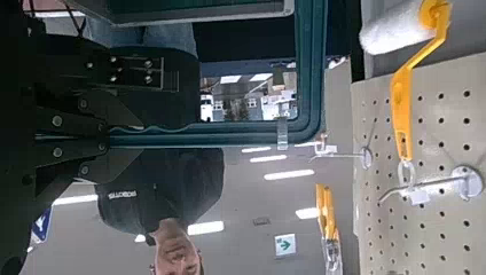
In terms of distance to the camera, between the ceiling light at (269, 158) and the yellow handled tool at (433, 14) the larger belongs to the ceiling light.
